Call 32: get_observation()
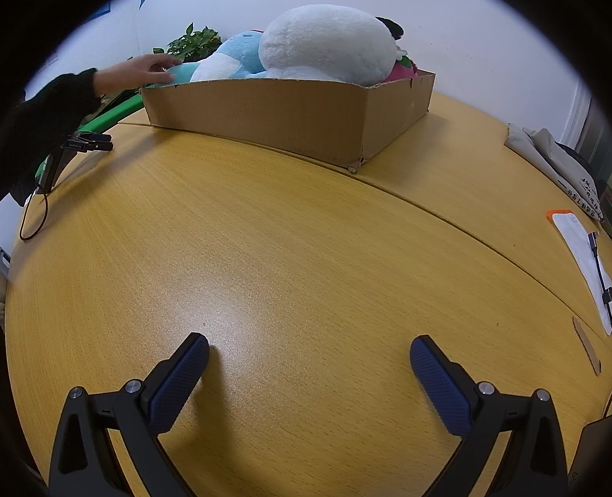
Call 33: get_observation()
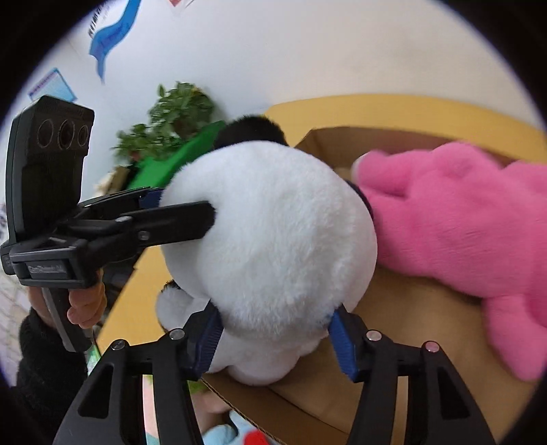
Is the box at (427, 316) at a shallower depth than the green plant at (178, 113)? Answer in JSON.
{"estimate": true}
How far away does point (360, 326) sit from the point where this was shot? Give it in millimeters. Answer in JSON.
{"estimate_mm": 91}
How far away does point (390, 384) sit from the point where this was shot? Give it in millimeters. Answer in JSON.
{"estimate_mm": 54}
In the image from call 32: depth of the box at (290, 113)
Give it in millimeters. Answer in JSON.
{"estimate_mm": 195}
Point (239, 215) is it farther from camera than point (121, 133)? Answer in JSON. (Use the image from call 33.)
{"estimate": false}
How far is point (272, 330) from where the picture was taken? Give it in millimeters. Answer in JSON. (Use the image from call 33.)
{"estimate_mm": 101}
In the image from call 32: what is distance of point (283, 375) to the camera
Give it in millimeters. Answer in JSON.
{"estimate_mm": 108}
